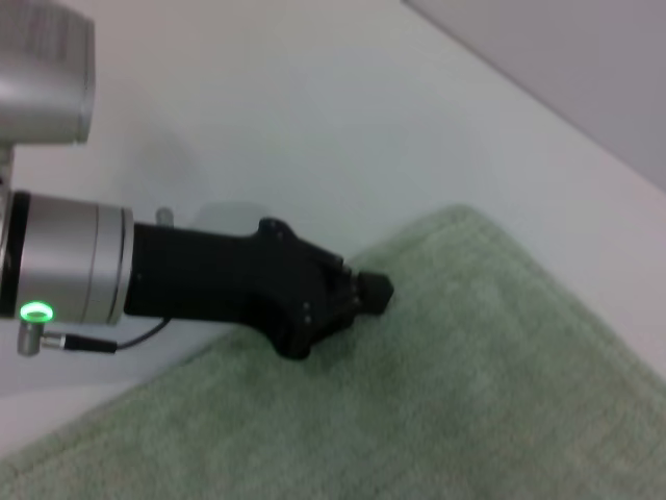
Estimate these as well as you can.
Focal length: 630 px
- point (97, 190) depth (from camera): 16.9 in
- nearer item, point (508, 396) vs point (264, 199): point (508, 396)
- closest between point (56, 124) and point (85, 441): point (56, 124)
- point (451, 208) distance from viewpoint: 16.3 in
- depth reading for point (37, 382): 13.5 in
